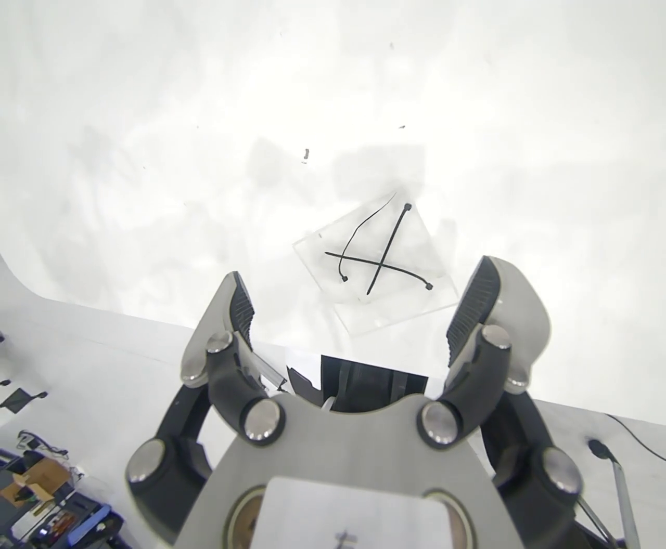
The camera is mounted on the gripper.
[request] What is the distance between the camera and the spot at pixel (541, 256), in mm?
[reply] 178 millimeters
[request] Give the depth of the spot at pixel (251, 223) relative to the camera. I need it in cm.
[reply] 22.3 centimeters
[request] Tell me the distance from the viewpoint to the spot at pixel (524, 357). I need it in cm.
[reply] 7.5 centimeters
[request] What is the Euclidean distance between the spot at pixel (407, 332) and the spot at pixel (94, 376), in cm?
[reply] 275.2 centimeters
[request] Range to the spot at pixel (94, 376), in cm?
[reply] 181.4 centimeters
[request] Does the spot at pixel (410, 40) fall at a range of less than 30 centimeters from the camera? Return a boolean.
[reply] True
